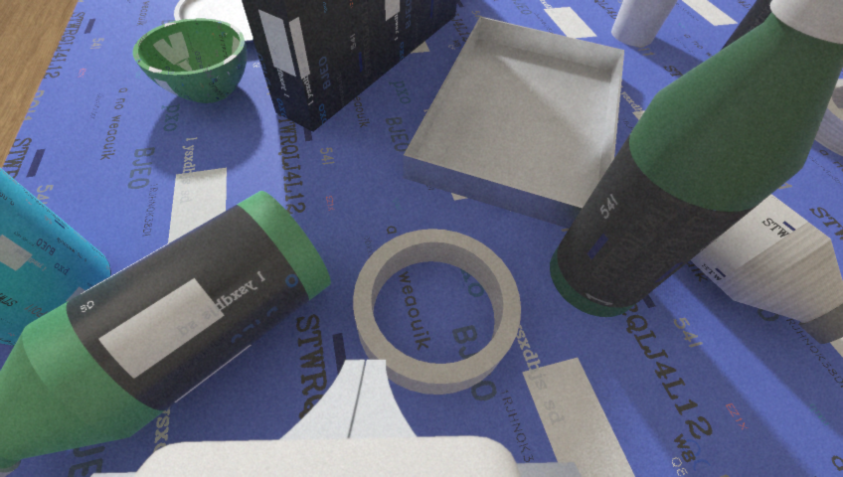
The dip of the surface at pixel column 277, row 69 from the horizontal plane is 90 deg.
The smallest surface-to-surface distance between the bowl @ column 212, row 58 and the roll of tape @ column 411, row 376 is 8 in.
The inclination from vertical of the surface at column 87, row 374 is 56 deg.
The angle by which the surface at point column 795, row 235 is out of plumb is 78 deg.
